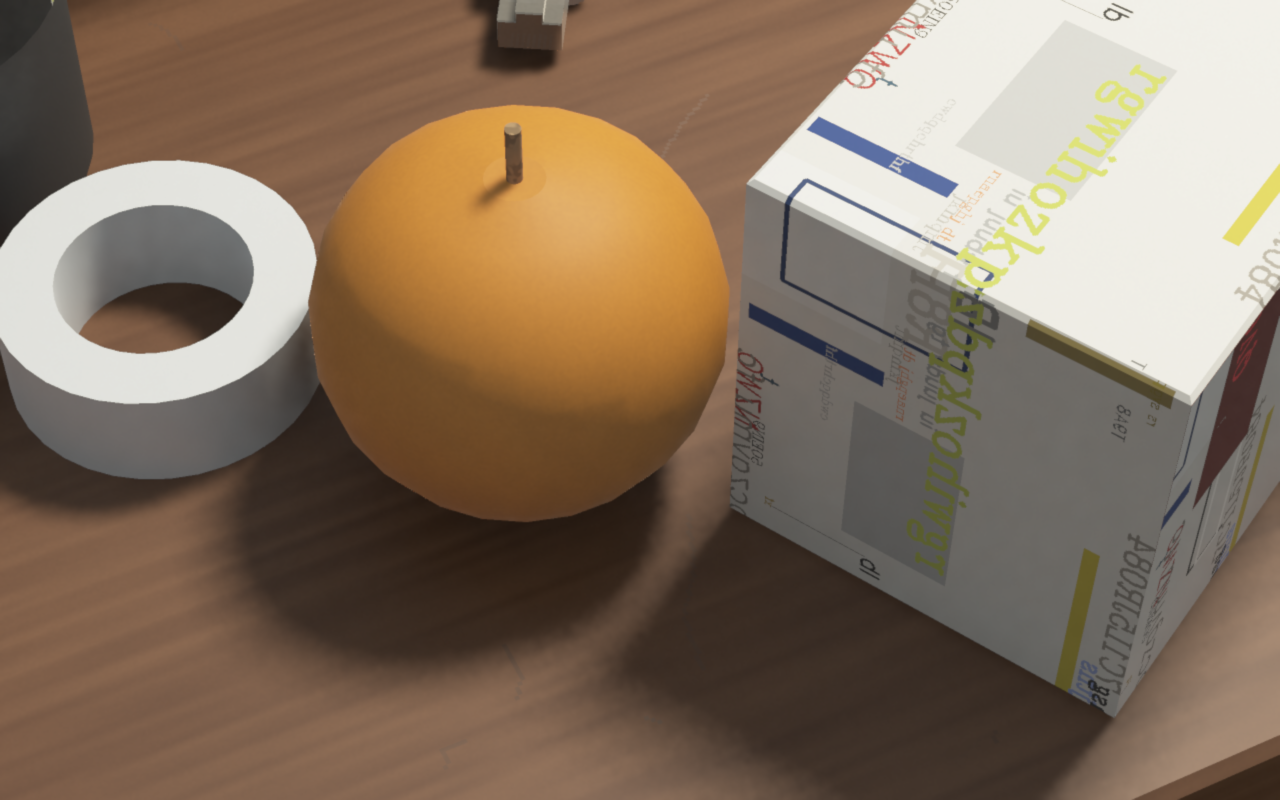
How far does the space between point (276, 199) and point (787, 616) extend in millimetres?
109

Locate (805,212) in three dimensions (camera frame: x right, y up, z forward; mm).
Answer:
(23, 26, 388)

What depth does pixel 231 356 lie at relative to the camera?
1.455ft

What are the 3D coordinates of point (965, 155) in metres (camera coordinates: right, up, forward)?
(0.045, 0.034, 0.394)

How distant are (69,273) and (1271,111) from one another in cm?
19.3

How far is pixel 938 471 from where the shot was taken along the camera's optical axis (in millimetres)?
409

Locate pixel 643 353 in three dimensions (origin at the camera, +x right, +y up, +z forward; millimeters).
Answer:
(1, 7, 411)

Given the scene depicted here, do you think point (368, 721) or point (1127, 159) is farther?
point (368, 721)

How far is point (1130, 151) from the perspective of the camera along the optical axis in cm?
39.5

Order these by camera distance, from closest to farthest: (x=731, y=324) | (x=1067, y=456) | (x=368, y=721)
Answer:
(x=1067, y=456) → (x=368, y=721) → (x=731, y=324)

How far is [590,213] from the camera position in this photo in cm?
41.1

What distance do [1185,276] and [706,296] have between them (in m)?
0.075

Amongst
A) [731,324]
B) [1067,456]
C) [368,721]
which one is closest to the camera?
[1067,456]

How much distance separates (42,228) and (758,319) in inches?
4.94

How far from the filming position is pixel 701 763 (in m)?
0.419

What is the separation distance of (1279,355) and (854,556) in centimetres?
7.3

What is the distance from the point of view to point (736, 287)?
0.479 metres

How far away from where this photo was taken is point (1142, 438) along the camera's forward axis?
377mm

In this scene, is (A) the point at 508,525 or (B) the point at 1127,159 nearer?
(B) the point at 1127,159

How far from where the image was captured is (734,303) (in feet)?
1.564

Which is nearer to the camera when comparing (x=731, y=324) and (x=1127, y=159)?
(x=1127, y=159)

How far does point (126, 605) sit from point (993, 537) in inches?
5.23

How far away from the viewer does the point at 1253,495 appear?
438 mm
